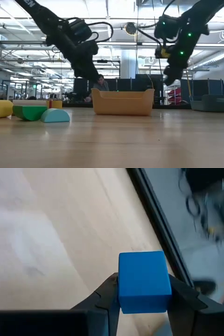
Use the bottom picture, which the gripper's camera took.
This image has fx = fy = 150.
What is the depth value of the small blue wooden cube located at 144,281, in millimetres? around 84 millimetres
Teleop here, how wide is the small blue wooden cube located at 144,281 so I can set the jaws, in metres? around 0.028 metres
